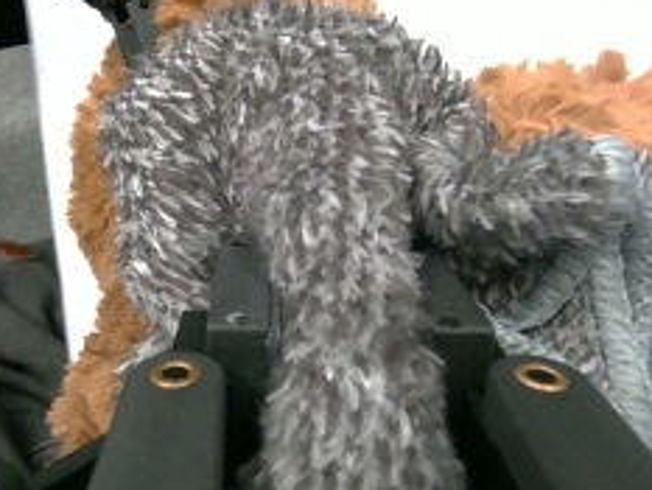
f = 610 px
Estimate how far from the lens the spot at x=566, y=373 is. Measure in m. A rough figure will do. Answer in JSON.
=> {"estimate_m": 0.07}
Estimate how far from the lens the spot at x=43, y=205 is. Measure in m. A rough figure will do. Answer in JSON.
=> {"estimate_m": 1.21}
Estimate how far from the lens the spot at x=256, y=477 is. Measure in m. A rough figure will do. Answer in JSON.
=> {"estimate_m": 0.07}
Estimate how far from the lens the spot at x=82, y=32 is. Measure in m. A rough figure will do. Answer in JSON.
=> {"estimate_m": 0.36}
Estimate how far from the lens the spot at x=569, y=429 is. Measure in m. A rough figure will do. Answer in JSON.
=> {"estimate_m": 0.06}
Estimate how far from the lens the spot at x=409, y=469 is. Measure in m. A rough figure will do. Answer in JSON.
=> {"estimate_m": 0.07}
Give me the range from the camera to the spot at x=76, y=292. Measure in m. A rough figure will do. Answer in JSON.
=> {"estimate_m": 0.25}
